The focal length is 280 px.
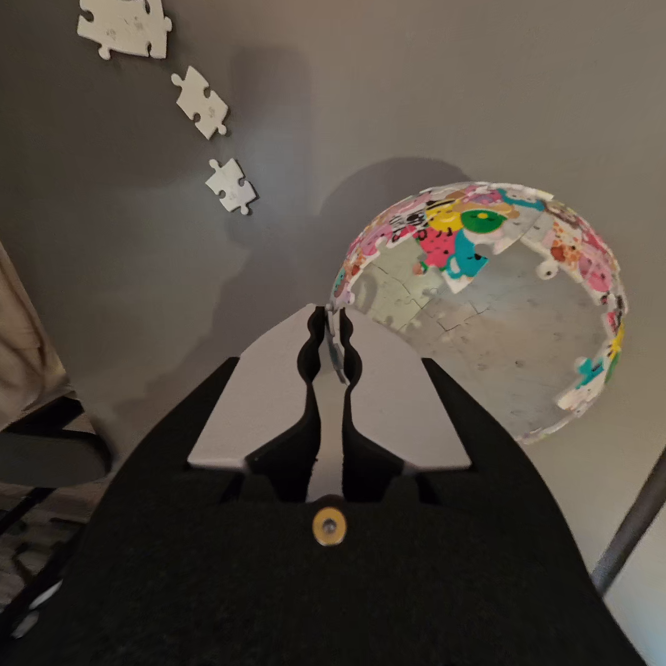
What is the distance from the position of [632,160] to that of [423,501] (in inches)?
9.11

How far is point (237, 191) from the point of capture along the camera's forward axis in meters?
0.203

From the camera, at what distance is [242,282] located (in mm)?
234

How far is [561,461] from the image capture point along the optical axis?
0.256 meters

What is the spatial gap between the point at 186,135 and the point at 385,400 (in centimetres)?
22.8

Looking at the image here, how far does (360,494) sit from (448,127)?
11.83 inches

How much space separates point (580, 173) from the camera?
0.170m

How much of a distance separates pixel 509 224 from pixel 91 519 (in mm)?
132

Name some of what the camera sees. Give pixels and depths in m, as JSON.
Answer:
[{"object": "grey table", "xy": [468, 90], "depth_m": 0.162}, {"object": "half-built ball", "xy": [486, 310], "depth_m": 0.099}]

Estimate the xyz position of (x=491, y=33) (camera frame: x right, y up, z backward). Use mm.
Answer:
(86, 162, -151)

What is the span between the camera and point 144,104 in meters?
0.191

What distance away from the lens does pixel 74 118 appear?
20.1 centimetres

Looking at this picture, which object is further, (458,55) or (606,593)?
(606,593)

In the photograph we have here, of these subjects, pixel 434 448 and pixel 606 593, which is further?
pixel 606 593

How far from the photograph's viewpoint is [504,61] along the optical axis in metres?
0.155

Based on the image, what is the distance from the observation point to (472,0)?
0.147 m

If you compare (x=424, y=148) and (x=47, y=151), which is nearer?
(x=424, y=148)

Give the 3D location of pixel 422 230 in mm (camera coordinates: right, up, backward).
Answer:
(32, 37, -101)
